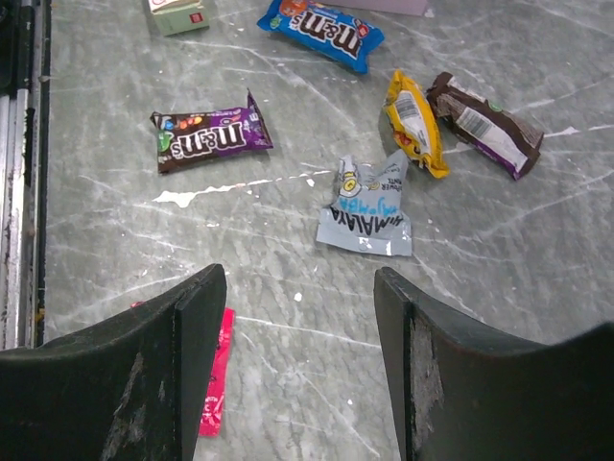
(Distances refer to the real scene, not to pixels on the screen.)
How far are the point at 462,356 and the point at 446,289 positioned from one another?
0.294 m

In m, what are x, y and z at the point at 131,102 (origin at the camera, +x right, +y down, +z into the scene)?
(-0.193, -0.132, 0.396)

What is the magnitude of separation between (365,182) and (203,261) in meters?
0.165

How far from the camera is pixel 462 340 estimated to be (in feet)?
0.245

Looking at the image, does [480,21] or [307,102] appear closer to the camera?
[307,102]

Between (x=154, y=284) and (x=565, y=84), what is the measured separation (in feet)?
1.578

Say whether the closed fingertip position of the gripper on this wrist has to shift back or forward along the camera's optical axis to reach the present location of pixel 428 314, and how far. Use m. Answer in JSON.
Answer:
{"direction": "back", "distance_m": 0.056}

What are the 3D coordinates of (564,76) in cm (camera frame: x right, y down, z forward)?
(28.2, -17.0, 42.0)

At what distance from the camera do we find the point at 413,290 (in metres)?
0.115

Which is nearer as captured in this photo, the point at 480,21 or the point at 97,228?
the point at 97,228

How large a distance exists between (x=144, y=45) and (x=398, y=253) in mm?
358

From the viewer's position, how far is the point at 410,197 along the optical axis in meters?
0.371

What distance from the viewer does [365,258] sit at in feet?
1.153

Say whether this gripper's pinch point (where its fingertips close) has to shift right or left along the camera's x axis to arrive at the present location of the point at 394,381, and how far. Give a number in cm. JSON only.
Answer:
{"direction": "right", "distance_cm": 2.9}

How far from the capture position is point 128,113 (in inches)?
15.41

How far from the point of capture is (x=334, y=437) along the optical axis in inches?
12.04

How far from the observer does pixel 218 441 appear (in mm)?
303

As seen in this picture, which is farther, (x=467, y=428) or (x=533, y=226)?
(x=533, y=226)

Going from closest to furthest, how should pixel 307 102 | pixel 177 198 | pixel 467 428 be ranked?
1. pixel 467 428
2. pixel 177 198
3. pixel 307 102

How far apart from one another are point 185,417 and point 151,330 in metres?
0.035

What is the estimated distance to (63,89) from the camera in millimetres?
398

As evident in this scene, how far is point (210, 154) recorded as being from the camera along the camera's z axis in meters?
0.364

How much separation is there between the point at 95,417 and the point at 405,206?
33.6 cm

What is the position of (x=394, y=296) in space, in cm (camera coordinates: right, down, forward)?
(2.5, 2.2, 11.9)

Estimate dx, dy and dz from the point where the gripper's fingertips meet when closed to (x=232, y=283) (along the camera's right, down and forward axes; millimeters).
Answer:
(-71, 34, 191)

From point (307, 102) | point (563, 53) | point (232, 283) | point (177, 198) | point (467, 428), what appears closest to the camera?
point (467, 428)

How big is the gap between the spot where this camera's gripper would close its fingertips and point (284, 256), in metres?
0.202
